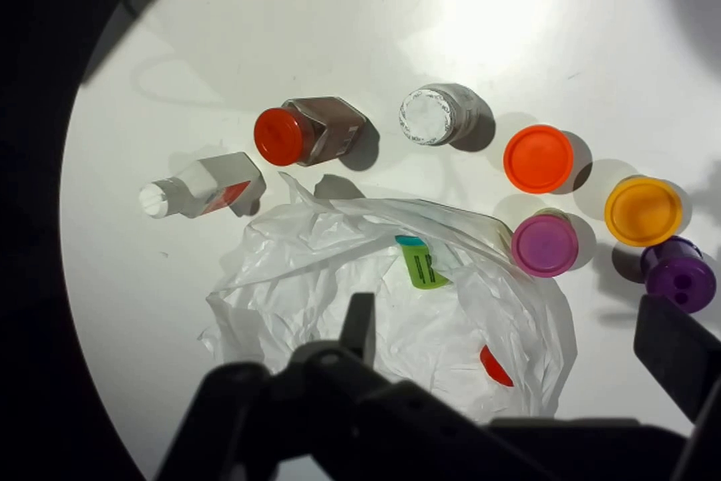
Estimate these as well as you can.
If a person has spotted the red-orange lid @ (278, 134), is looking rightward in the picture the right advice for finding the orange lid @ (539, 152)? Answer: yes
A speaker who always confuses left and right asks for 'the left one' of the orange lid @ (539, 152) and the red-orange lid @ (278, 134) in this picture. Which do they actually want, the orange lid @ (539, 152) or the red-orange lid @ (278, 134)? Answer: the orange lid
